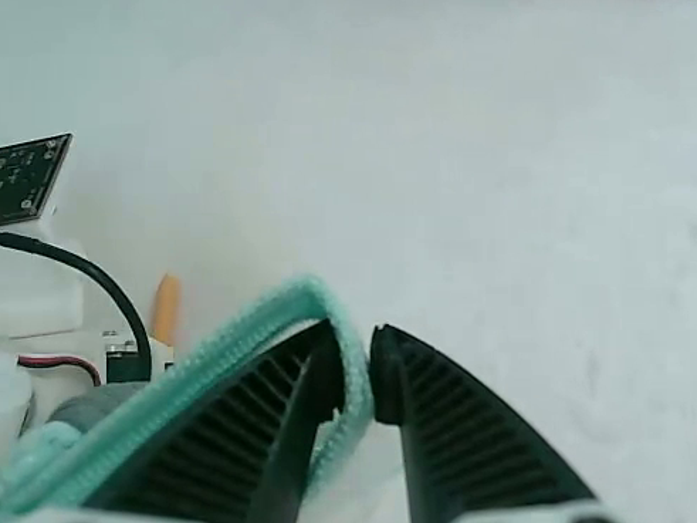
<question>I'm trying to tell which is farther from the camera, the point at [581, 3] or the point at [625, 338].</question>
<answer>The point at [581, 3].</answer>
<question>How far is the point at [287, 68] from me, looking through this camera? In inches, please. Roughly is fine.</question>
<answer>Around 15 inches.</answer>
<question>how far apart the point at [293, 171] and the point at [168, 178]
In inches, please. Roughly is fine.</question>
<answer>Around 3 inches.</answer>
